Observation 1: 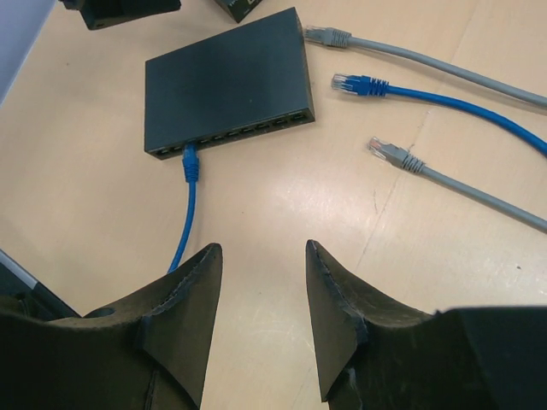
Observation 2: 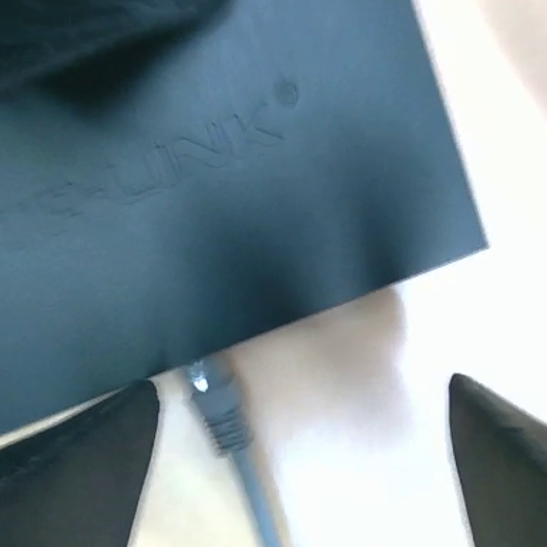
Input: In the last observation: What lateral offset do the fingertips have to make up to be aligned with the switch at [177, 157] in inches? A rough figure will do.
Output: 1 inch left.
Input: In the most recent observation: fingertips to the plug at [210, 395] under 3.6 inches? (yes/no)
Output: Yes.
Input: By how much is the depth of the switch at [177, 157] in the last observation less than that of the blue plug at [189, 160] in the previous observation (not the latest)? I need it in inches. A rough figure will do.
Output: 7 inches.
